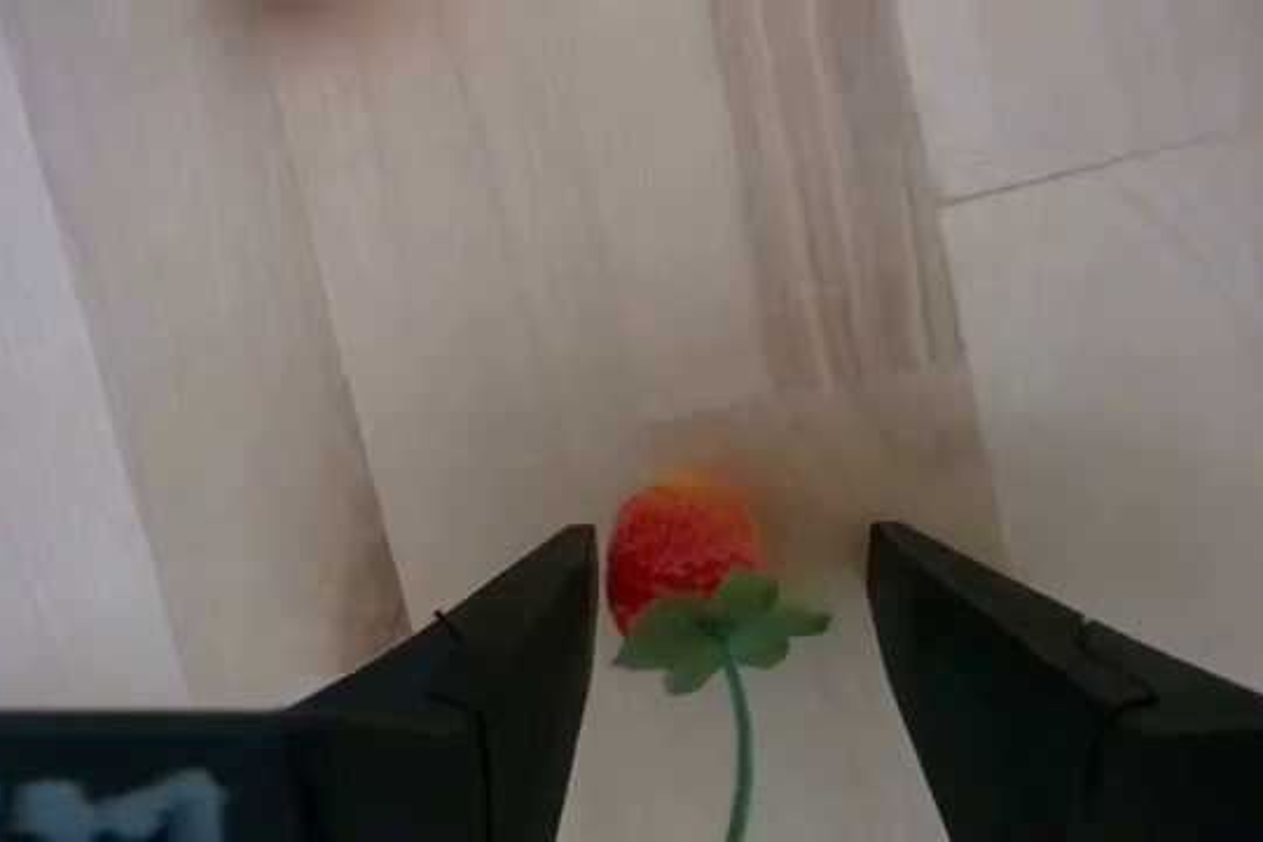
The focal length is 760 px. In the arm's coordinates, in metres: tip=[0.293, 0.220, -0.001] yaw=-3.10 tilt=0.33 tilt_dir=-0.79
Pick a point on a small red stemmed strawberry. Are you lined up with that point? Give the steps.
Small red stemmed strawberry: pixel (684, 543)
Where the gripper would land: (730, 551)
Error right in the picture ~ -0.005 m
Error up in the picture ~ 0.004 m
Picture right, in the arm's axes = (cos(yaw), sin(yaw)) = (cos(-3.10), sin(-3.10)) = (-0.999, -0.042)
Picture up, in the arm's axes = (-sin(yaw), cos(yaw)) = (0.042, -0.999)
Move = error right * picture right + error up * picture up = -0.005 * (-0.999, -0.042) + 0.004 * (0.042, -0.999) = (0.005, -0.004) m
New position = tip + move = (0.293, 0.220) + (0.005, -0.004) = (0.298, 0.216) m
Length of the move = sqrt(0.005**2 + (-0.004)**2) = 0.006 m
Lined up (within 0.02 m)? 0.006 < 0.02, so yes
